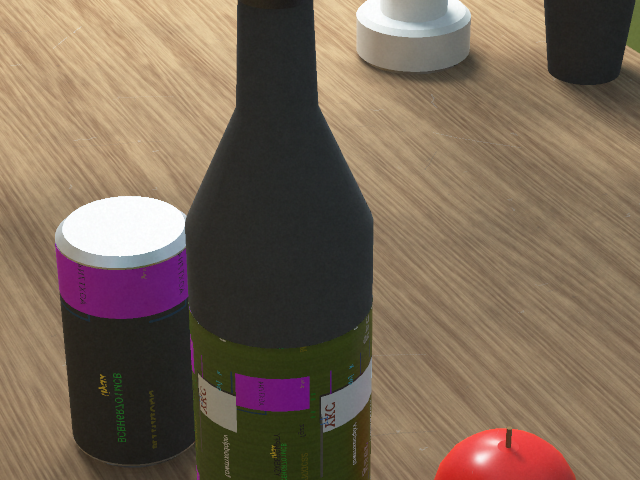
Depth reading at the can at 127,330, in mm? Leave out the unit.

818

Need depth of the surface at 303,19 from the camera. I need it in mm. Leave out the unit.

645

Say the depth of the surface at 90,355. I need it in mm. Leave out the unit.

830

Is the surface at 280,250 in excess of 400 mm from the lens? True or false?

True

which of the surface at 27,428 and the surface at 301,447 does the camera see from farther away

surface at 27,428

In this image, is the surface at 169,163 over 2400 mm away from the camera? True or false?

False

